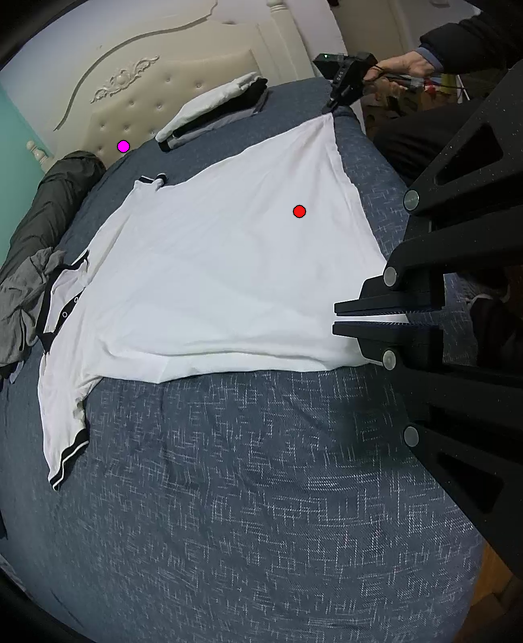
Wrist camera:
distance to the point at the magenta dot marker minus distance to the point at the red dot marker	0.534 meters
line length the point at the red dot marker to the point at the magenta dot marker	1.158 meters
